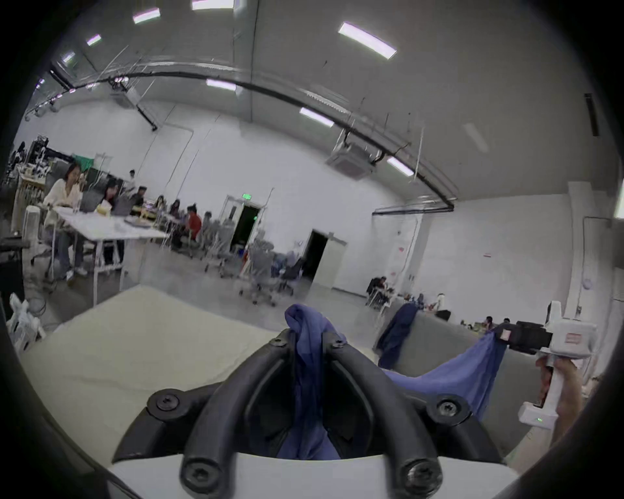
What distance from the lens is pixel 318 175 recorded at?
7308mm

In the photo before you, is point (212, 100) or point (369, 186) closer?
point (212, 100)

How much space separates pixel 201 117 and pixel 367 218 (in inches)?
341.53

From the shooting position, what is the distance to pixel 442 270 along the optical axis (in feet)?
20.886

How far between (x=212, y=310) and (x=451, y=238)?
27.498ft

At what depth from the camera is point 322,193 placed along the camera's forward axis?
24.388ft

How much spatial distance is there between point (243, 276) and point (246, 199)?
355.2cm

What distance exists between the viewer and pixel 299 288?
19.021 feet

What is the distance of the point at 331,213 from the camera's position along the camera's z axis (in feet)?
24.979

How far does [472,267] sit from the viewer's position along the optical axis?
5069mm

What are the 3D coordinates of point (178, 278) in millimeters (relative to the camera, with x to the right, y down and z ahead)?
(-2222, 463, 2545)

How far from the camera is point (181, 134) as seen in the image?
547.9 centimetres

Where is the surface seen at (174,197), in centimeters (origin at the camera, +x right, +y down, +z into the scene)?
(-538.5, -209.3, 574.8)

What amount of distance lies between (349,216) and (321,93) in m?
5.068

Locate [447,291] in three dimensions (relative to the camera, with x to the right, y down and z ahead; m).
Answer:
(5.240, 1.591, 5.812)

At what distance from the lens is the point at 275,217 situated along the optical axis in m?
6.993

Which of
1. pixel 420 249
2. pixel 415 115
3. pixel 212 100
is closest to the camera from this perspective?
pixel 415 115

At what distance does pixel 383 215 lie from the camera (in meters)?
7.485

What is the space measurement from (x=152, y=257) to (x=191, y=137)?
19.322 feet

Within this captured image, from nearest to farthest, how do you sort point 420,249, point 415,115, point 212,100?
point 415,115, point 212,100, point 420,249

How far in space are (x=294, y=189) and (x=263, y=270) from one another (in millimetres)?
4970

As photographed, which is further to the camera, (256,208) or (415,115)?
(256,208)
